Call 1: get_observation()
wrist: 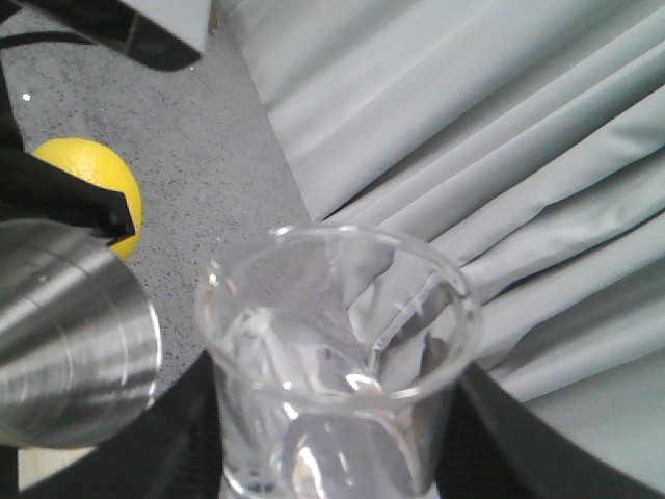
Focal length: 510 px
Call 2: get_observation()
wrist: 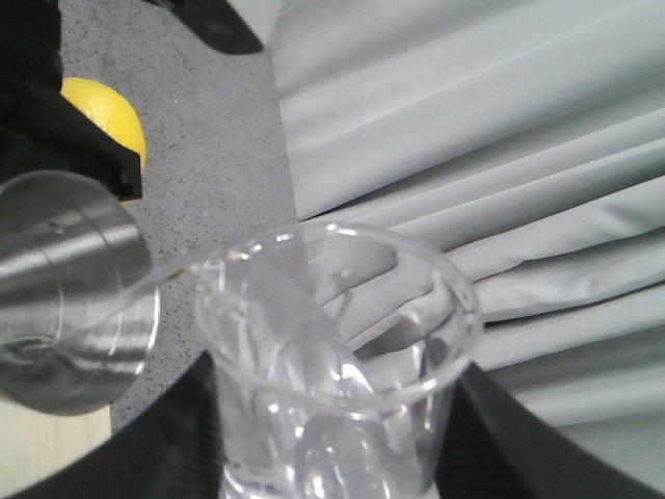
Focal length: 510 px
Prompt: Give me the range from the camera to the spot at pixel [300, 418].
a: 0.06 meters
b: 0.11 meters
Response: b

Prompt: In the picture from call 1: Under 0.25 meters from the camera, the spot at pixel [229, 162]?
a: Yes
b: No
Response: b

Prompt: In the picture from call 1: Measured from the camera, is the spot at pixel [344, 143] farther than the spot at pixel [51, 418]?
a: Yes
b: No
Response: a

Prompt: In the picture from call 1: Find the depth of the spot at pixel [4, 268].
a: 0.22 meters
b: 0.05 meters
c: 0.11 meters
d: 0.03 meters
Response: c

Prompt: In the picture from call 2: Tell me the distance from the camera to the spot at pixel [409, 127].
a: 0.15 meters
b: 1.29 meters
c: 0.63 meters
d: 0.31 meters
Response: c

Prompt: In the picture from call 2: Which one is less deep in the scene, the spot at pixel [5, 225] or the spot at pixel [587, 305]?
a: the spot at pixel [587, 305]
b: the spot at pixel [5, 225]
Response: b

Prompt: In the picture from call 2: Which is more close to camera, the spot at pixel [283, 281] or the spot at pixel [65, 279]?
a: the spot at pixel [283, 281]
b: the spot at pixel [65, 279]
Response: b

